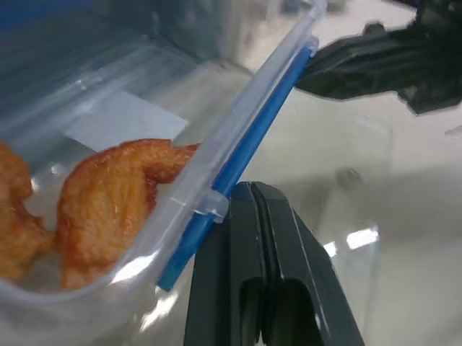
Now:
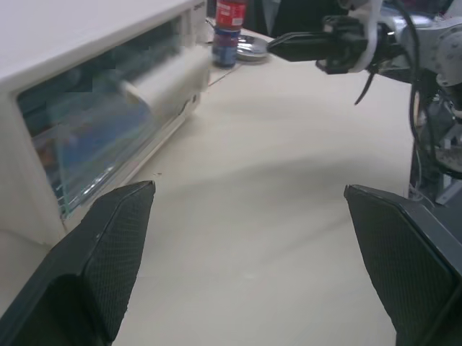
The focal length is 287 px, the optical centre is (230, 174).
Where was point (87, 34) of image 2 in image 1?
out of view
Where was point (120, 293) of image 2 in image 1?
on the gripper
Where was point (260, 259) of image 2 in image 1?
out of view
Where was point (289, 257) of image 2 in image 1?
out of view
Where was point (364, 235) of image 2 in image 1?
on the gripper
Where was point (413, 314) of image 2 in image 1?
on the gripper
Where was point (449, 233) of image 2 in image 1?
on the gripper
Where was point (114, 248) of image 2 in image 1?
on the gripper
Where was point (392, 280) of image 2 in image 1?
on the gripper
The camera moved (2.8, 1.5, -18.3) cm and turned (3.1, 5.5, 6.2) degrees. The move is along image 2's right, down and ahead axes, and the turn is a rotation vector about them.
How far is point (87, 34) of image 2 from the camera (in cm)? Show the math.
Match in image 1: out of view, so can't triangulate
Depth ≈ 19.6 cm
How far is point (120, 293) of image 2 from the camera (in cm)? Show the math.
Match in image 1: it moves with the camera, so can't triangulate
Depth ≈ 7.0 cm
